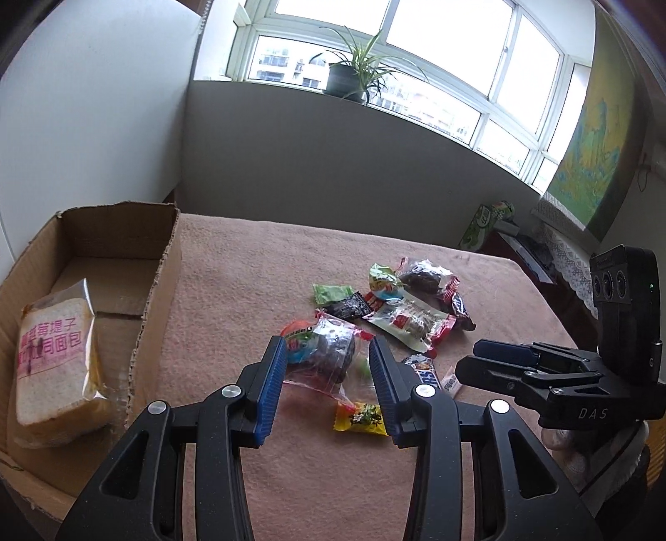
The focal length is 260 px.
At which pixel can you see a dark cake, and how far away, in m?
[333,354], 0.179 m

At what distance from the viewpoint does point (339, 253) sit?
0.330 m

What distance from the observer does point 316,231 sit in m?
0.354

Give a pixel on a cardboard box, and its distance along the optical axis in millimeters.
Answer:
[162,266], 148 millimeters

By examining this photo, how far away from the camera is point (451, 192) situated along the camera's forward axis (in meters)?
0.857

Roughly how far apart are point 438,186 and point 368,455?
2.959ft

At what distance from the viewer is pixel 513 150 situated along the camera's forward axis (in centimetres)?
150.6

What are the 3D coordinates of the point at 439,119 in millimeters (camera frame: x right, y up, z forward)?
(745, 1050, 1360)

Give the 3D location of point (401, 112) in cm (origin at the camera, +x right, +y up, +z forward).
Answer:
(46.1, 102.9, 132.0)

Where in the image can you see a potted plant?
(354, 71)

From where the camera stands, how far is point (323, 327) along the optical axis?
0.198 metres

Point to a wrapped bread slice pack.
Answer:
(54, 358)

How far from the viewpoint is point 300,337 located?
0.195 meters

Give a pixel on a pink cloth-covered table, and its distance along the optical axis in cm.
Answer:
[258,271], 26.4 cm

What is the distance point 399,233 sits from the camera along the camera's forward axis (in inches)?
37.44

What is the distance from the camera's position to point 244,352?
0.620 ft

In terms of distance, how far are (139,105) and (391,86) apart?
1426mm

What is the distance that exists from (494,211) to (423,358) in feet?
2.937

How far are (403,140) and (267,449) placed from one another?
2.738 feet

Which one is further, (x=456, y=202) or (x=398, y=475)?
(x=456, y=202)

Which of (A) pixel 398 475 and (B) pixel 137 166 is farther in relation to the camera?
(B) pixel 137 166

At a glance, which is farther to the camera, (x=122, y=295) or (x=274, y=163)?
(x=274, y=163)
